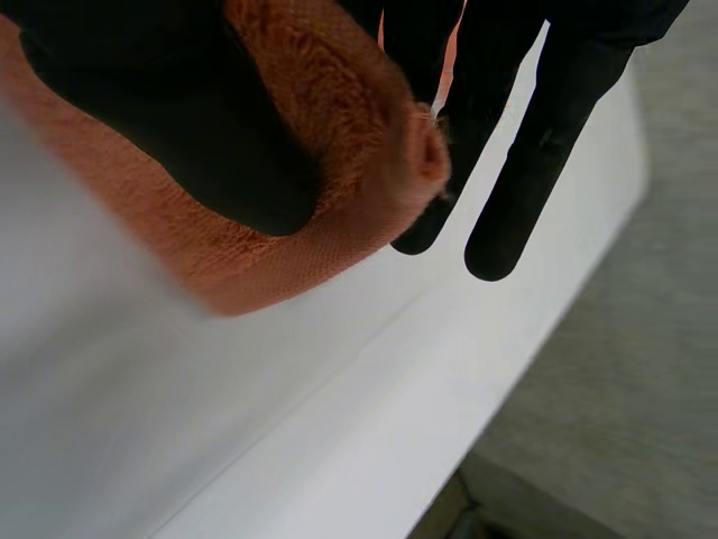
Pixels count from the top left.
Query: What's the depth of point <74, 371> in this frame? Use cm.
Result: The camera is 16.8 cm from point <74, 371>.
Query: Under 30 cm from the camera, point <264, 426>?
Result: yes
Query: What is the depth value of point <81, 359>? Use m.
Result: Close to 0.170 m.
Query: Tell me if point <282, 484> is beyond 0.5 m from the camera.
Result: no
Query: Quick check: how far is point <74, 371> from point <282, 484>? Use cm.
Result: Straight line: 11.0 cm.
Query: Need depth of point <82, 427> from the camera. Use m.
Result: It's about 0.167 m away.
